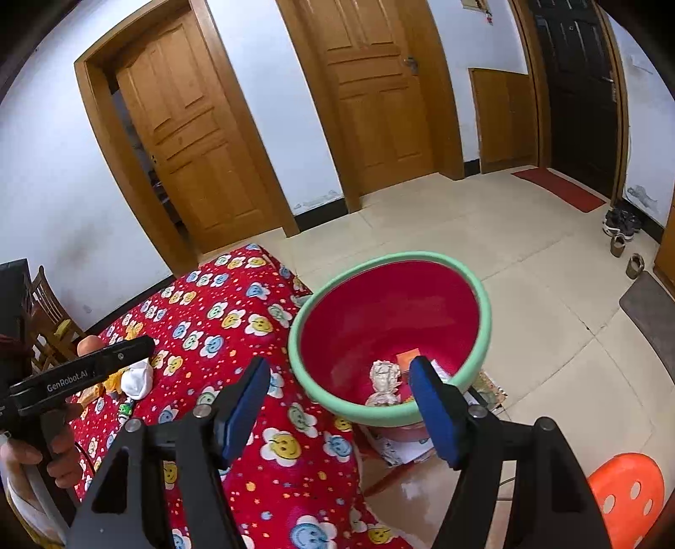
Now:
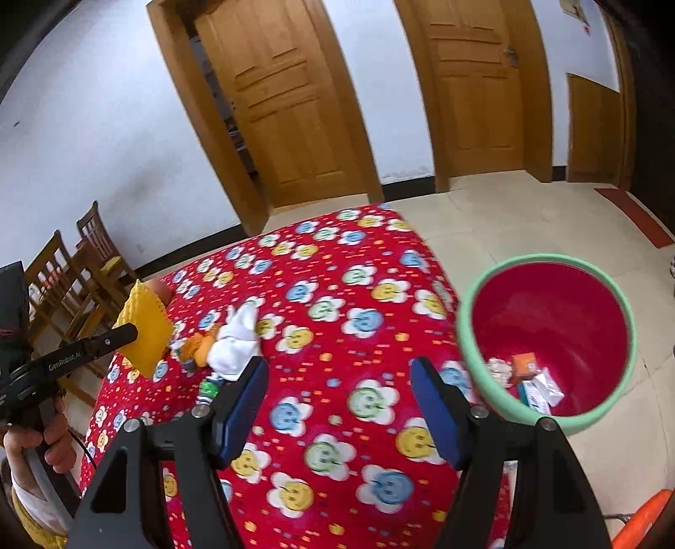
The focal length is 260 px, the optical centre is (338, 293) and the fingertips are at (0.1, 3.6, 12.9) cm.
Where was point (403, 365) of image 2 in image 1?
[230, 373]
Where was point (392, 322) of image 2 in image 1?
[228, 343]
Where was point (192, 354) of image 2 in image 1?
[114, 387]
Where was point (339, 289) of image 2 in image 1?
[202, 324]
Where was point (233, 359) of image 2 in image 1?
[134, 383]
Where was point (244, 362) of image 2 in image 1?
[141, 384]
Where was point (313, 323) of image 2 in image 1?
[184, 352]
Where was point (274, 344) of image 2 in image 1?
[162, 371]
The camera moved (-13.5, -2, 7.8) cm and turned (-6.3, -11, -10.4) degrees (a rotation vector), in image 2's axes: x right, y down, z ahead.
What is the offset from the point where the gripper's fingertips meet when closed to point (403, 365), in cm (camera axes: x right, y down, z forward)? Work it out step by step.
In image 1: (230, 373)
Lens distortion: too large to triangulate
Depth by eye ≈ 21.2 cm
Right of the camera ≈ 5.6 cm
Down from the camera ≈ 6.1 cm
Offset = (right, down, depth) - fingertips = (5.6, 6.1, 21.2) - (0.1, 3.6, 12.9) = (5.5, 2.5, 8.3) cm
Between the fingers? no
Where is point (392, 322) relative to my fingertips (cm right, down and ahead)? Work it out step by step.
In image 1: (228, 343)
Lens distortion: too large to triangulate
Depth by eye ≈ 24.7 cm
Right of the camera = (x - centre x) * depth / focal length = (392 - 338) * 24.7 / 260 = 5.1 cm
Down from the camera = (y - centre y) * depth / focal length = (322 - 293) * 24.7 / 260 = 2.8 cm
Offset = (right, down, depth) - fingertips = (5.1, 2.8, 24.7) - (0.1, 3.6, 12.9) = (5.0, -0.8, 11.8) cm
Between the fingers? no
